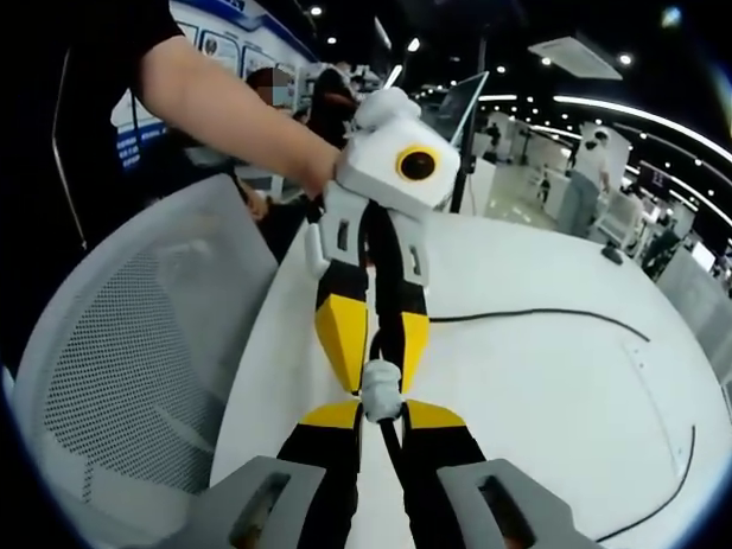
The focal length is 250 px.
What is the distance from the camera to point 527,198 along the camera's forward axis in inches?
154.52

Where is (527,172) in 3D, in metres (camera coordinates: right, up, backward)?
(3.379, 2.178, -4.187)

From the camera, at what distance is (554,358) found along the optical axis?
24.3 centimetres

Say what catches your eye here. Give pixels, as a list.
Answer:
- cable (394, 446)
- white mesh chair (138, 377)

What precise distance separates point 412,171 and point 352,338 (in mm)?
111

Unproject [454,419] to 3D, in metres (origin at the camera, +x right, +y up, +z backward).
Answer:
(0.034, -0.055, -0.080)

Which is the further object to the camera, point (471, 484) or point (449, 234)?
point (449, 234)

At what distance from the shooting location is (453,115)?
0.546m

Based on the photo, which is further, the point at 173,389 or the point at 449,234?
the point at 449,234

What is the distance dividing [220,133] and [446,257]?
1.278 ft

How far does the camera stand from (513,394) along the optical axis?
0.208 metres

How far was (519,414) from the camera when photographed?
0.616 feet

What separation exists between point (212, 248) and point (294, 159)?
0.469 ft

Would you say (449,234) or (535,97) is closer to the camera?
(449,234)

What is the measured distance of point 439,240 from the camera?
0.479m

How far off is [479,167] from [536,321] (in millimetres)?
1836

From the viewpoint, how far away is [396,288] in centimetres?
15.5

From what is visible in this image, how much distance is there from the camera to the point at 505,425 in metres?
0.180
